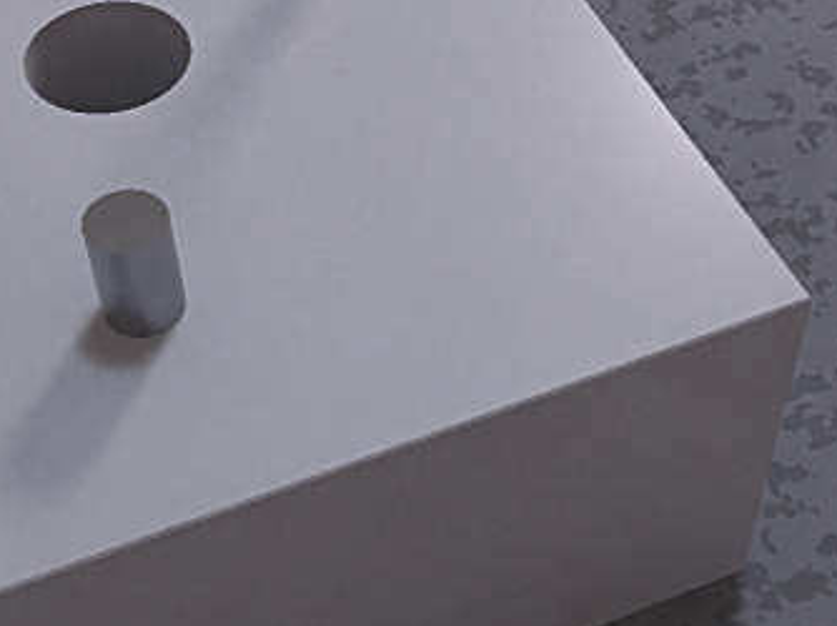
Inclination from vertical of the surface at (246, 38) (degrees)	90 degrees
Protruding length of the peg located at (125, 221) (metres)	0.019 m
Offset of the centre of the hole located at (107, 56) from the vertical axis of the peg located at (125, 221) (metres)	0.059 m
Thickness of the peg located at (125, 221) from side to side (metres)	0.013 m
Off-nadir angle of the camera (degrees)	40 degrees
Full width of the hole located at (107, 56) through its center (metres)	0.029 m
